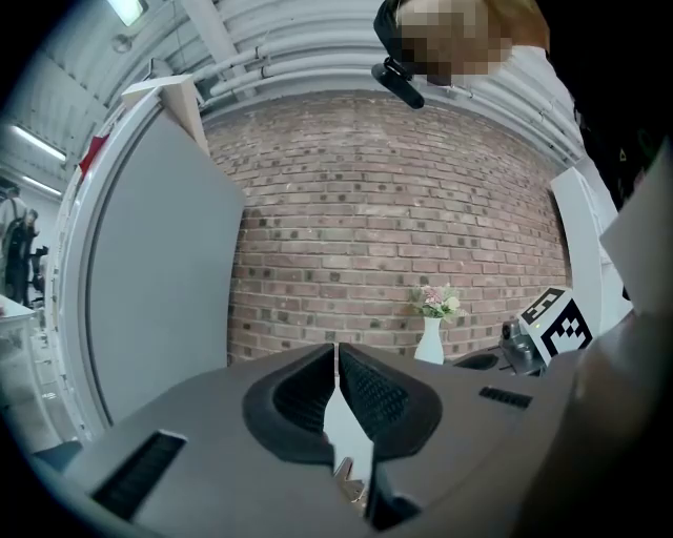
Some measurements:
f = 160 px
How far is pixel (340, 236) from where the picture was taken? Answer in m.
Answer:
~0.662 m
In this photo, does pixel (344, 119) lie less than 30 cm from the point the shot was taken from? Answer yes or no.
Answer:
no
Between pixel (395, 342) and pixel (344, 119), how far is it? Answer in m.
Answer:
~1.259 m
